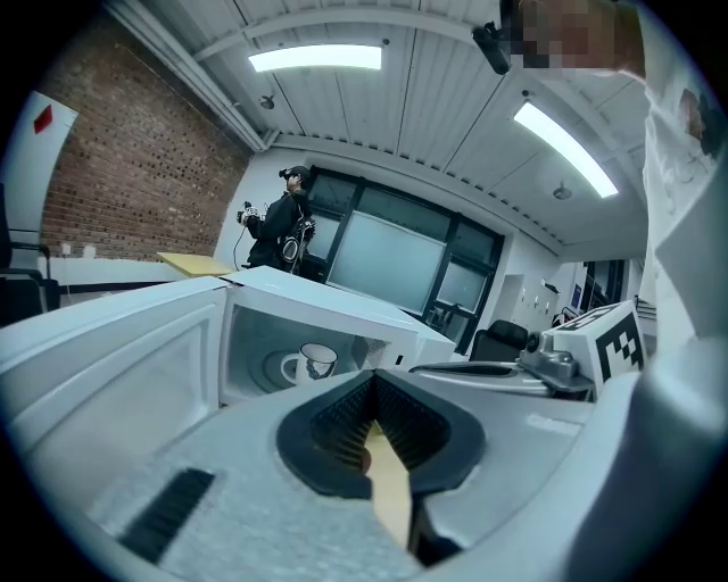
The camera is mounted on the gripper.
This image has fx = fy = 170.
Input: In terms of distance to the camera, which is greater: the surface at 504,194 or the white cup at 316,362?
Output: the surface at 504,194
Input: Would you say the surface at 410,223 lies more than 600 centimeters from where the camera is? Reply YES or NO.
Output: NO
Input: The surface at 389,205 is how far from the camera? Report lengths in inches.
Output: about 103.5 inches
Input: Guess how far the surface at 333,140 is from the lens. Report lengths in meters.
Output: about 2.196 meters
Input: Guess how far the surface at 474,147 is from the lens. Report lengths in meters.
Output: about 1.437 meters
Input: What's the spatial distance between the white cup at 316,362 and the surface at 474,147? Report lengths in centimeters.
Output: about 250.1 centimeters
